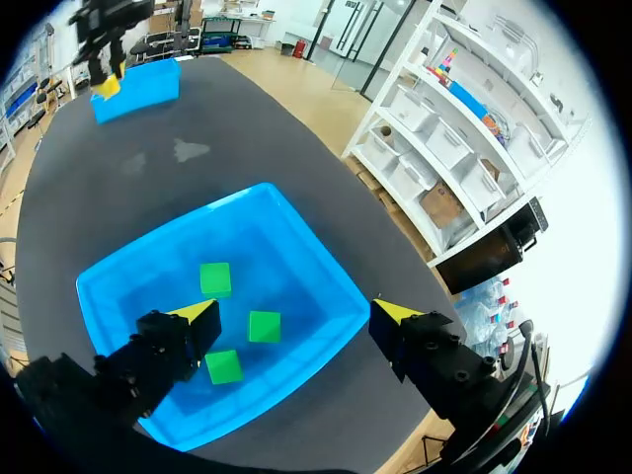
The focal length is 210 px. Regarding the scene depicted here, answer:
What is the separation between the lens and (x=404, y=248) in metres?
0.33

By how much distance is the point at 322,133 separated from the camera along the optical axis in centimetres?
170.7

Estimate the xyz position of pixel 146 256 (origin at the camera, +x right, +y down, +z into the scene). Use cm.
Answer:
(-14.8, 2.4, 15.5)

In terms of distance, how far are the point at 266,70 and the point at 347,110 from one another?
125.8 cm

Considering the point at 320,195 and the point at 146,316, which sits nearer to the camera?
the point at 146,316

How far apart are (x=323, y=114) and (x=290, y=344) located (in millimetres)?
2170

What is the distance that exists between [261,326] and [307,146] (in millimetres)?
321

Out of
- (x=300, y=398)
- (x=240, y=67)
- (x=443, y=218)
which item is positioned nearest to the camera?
(x=300, y=398)

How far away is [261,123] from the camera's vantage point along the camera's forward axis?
37.6cm

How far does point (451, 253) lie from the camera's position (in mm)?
1158

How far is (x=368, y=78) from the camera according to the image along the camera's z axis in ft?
7.82

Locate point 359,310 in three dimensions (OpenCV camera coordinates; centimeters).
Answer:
(5.2, 7.5, 18.2)

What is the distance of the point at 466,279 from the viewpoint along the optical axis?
1221 mm

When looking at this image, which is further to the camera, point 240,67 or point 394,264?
point 240,67

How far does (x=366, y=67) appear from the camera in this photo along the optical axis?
2301mm

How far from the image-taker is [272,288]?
231mm

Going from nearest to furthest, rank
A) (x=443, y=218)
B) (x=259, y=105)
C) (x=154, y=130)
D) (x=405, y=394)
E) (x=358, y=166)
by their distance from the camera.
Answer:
(x=405, y=394) → (x=154, y=130) → (x=259, y=105) → (x=443, y=218) → (x=358, y=166)

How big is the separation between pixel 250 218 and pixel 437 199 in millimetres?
1462

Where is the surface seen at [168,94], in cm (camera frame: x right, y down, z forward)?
(-31.1, -31.3, 32.4)

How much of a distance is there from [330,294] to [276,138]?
0.29 metres

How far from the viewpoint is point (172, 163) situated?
0.27 m

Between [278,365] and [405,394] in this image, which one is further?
[405,394]

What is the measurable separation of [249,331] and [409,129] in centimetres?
135.9
